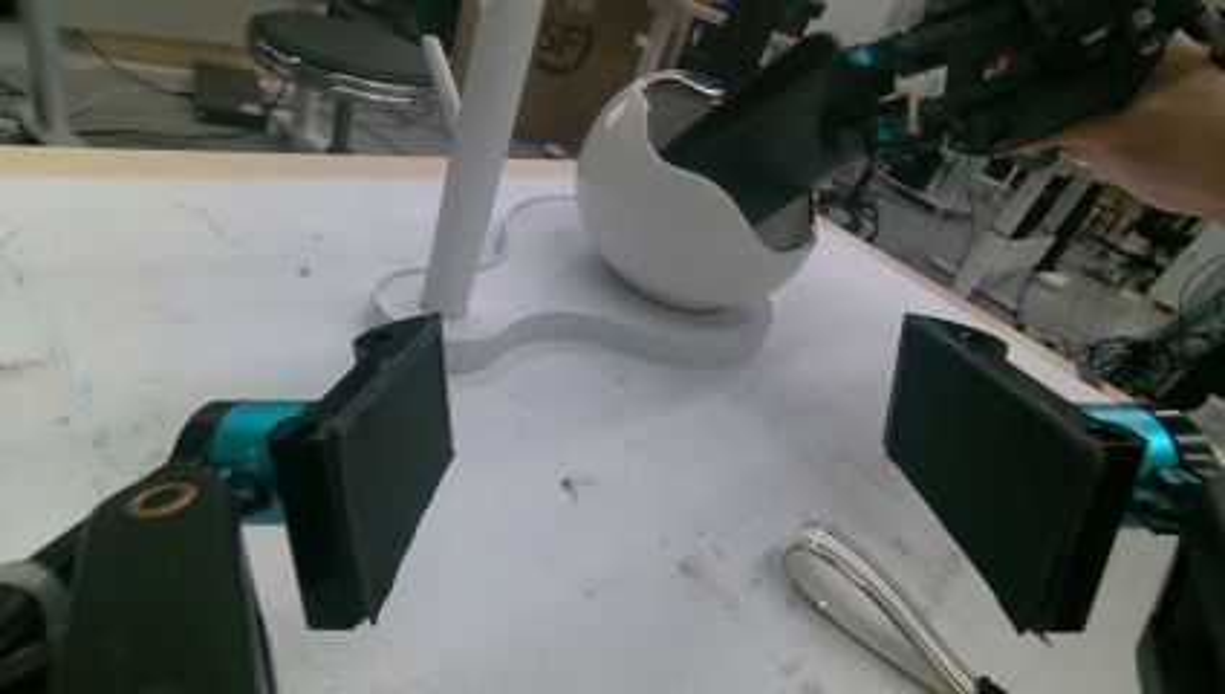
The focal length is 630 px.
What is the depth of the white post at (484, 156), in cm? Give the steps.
Actual size ≈ 2.0 cm
Edges: (451, 148), (504, 161)
Size in the image = √((504 − 451)² + (161 − 148)²) = 55 px
Depth = focal length × actual size / size in the image = 630 × 2.0 / 55 = 22.9 cm
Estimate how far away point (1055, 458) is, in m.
0.072
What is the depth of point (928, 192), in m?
3.865
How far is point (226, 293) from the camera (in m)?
0.250
